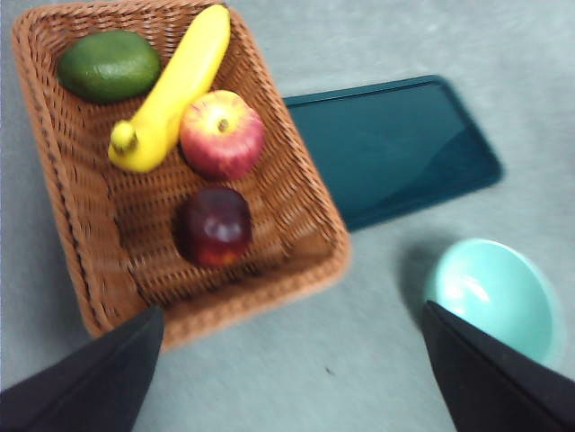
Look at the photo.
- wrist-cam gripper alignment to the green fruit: 0.15 m left and 0.07 m up.
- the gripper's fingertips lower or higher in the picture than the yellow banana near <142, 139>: Lower.
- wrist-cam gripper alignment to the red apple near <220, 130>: 0.06 m left and 0.02 m up.
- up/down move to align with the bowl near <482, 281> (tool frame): 0.14 m down.
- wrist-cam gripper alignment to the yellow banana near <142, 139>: 0.11 m left and 0.02 m up.
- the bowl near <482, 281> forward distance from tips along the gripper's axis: 0.26 m.
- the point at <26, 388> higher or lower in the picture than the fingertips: Lower.
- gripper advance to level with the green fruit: 0.26 m.
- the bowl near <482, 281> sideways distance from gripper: 0.19 m right.
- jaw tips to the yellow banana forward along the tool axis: 0.20 m.
